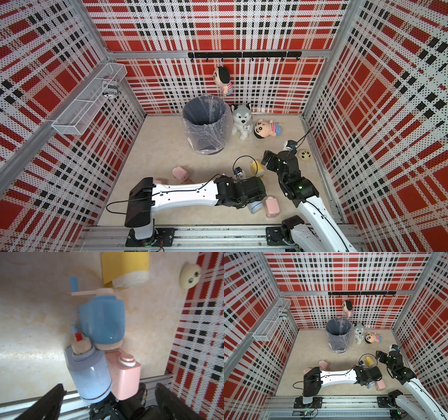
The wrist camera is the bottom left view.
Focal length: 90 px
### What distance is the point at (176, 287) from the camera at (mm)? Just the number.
331

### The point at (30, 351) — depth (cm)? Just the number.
15.0

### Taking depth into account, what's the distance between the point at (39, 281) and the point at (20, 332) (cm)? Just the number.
7.8

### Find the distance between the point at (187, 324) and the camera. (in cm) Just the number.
44.7

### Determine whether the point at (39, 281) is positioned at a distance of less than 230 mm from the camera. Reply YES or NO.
YES

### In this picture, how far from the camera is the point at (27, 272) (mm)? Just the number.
129

